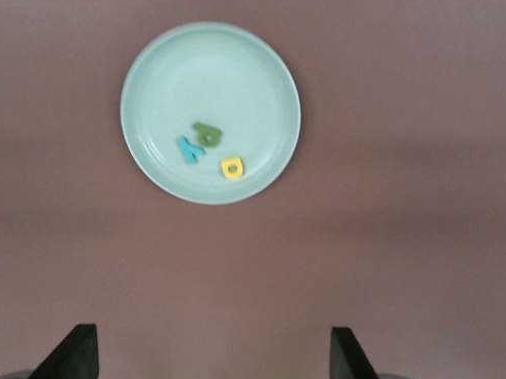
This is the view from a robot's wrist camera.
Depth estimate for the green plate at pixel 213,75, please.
44 centimetres.
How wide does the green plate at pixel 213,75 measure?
Close to 20 centimetres.
